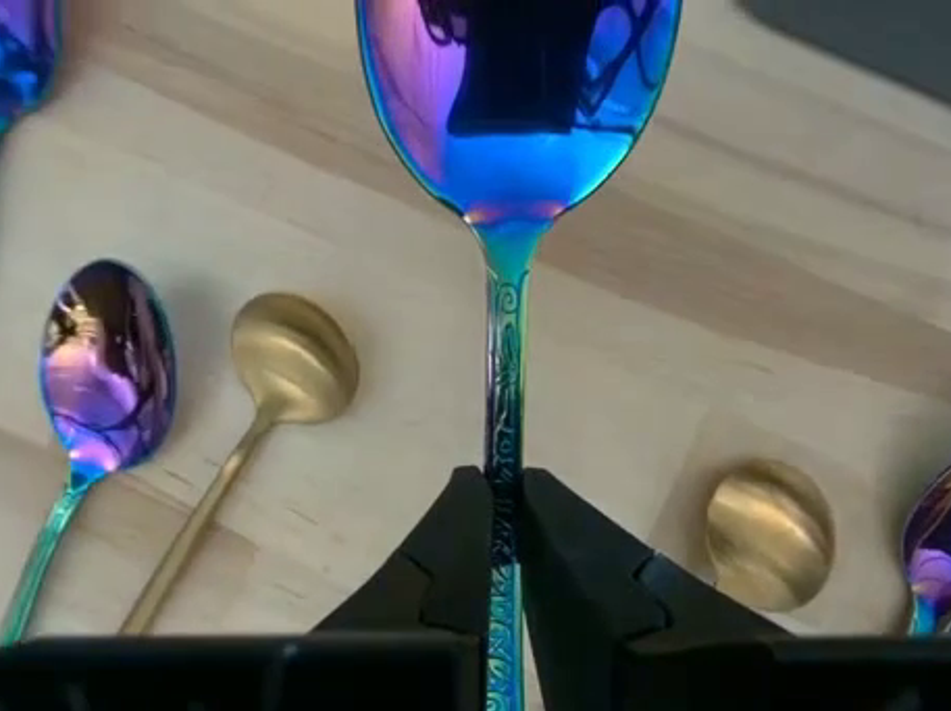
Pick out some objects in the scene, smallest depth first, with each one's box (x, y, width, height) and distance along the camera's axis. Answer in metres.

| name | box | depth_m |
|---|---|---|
| gold spoon | [121, 293, 239, 341] | 0.180 |
| gold spoon | [705, 459, 129, 152] | 0.187 |

